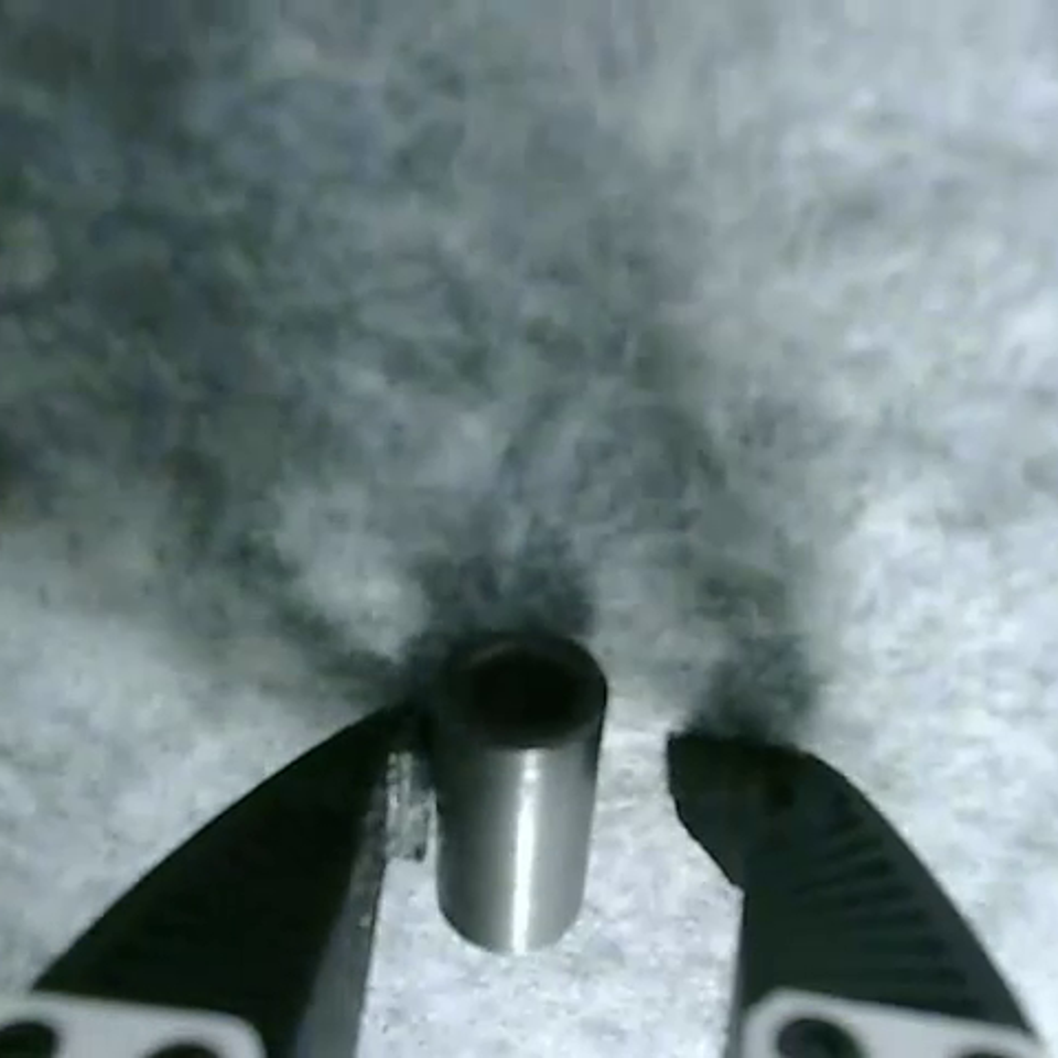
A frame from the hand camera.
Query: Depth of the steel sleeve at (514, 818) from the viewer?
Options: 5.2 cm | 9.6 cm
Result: 9.6 cm
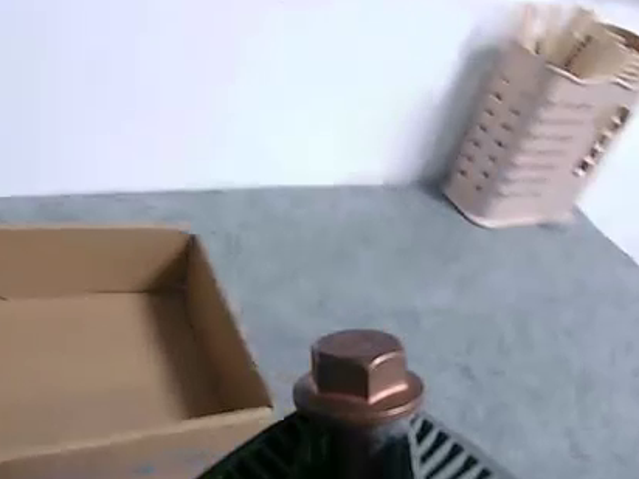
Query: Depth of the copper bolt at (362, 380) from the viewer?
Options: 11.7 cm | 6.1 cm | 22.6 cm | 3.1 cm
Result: 11.7 cm
